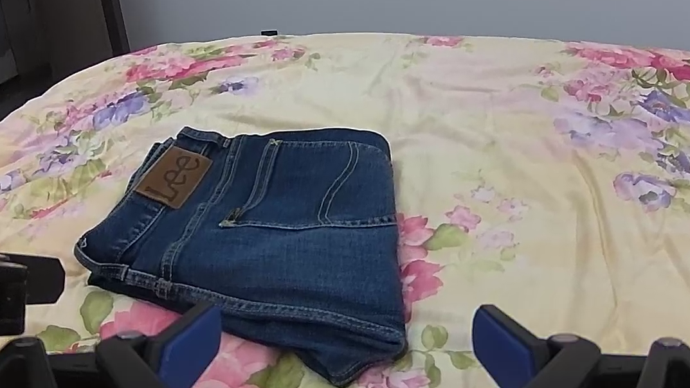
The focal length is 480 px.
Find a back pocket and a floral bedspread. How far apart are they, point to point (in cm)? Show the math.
Back pocket: pixel (305, 183), depth ≈ 43.1 cm
Floral bedspread: pixel (619, 197), depth ≈ 41.1 cm
Offset in the image plane ≈ 30.0 cm
Depth offset = 43.1 − 41.1 = 2.0 cm
Total distance = √(offset in the image plane² + depth offset²) = √(30.0² + 2.0²) = 30.1 cm
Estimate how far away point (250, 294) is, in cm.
33.2
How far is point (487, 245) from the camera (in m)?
0.386
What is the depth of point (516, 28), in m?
1.737
